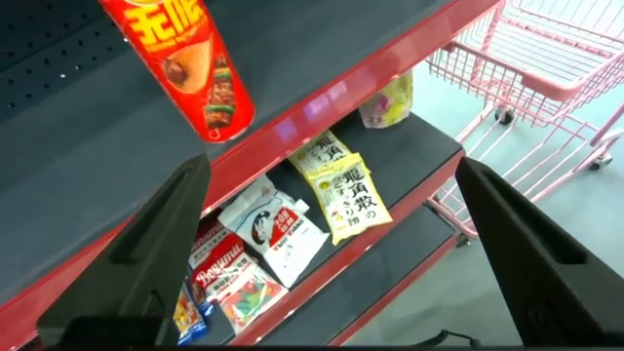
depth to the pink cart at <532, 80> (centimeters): 56
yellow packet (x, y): <354, 199>
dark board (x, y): <88, 167>
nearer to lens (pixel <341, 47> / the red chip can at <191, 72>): red chip can at <191, 72>
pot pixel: No pot in view.
